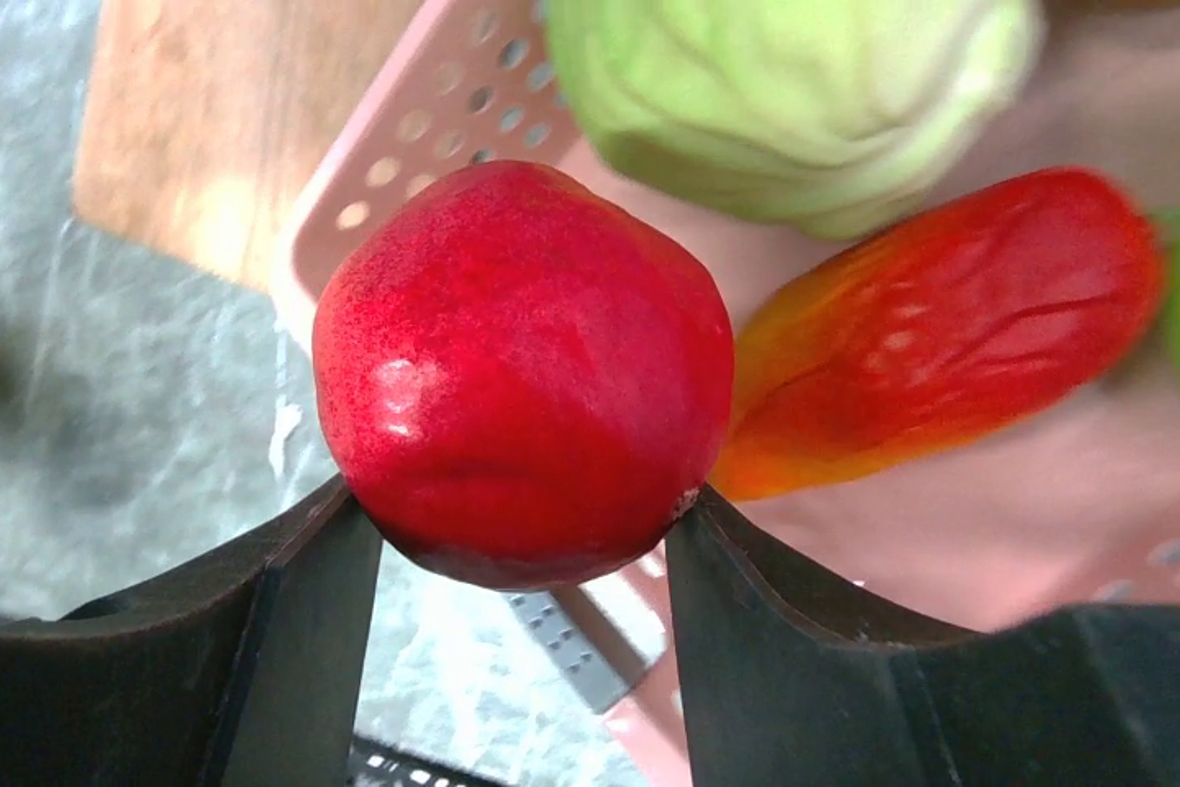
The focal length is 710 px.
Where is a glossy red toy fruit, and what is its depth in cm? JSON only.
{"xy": [523, 336], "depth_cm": 10.1}
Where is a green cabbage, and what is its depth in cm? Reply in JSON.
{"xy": [794, 110], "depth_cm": 12.5}
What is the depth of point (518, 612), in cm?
16.1
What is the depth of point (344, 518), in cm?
11.3
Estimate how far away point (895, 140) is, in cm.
13.1
